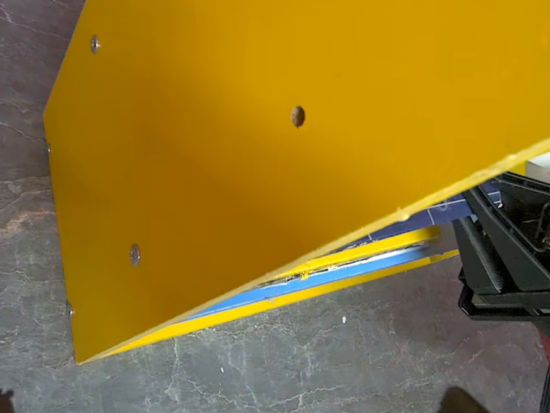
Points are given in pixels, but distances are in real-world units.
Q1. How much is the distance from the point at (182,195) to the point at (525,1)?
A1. That's roughly 136 millimetres.

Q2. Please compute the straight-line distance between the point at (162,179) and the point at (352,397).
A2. Roughly 358 millimetres.

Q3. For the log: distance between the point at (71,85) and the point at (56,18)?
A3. That's roughly 160 millimetres.

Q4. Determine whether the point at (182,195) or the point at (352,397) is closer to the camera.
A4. Going with the point at (182,195).

